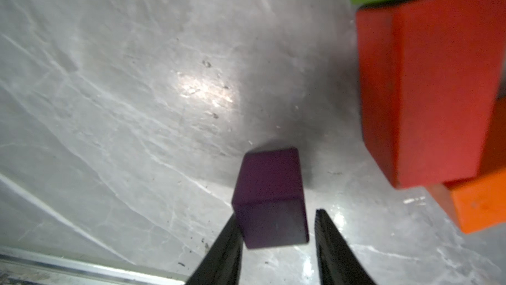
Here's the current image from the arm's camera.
Input: How big is the sideways gap from the hand to the orange brick seen at (x=481, y=202), and which way (metres)? Leave out the unit. Use signs: + is right.
Output: 0.082
Input: What's the camera depth reading for the purple cube seen at (x=269, y=199) (metres)? Leave out the unit.
Output: 0.074
Input: To get the tool pointing straight at the purple cube seen at (x=269, y=199), which way do I go and by how much (metres)? Leave out the unit. Use signs: + is right and down.
Output: [-0.001, -0.027]
Input: Should the arm shift up or down, in the image from its camera, to be aimed at the orange brick seen at (x=481, y=202)?
Output: up
